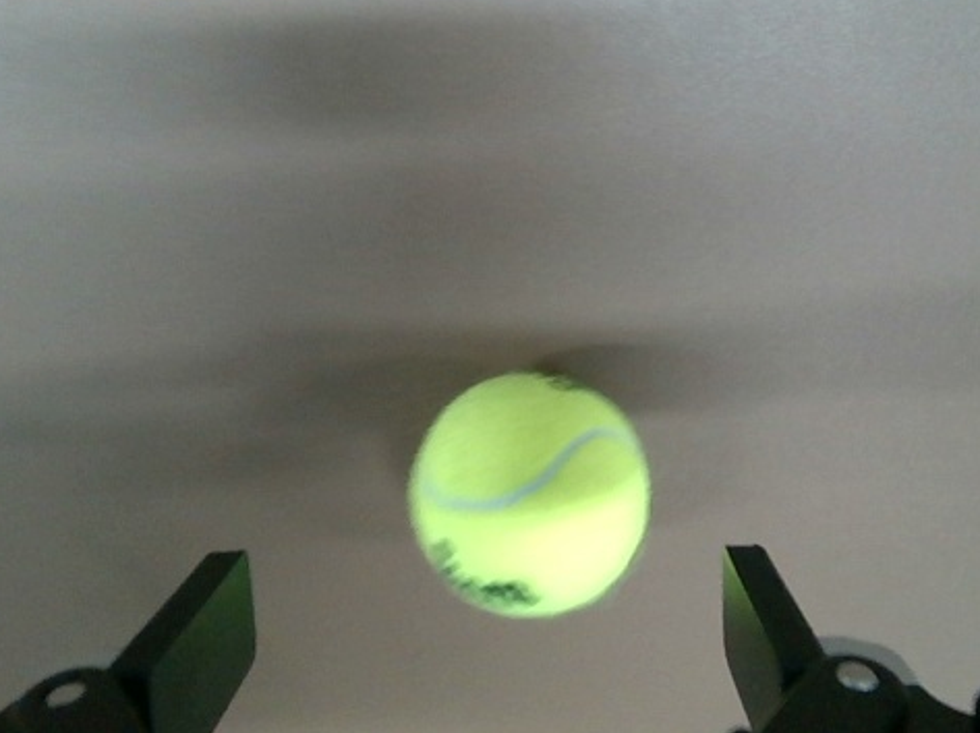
(1) How about the tennis ball at pixel (529, 493), does it exceed 0.12 meters across?
Solution: no
(2) Please report the distance between the lens and the tennis ball at pixel (529, 493). [metres]
Solution: 0.204 meters
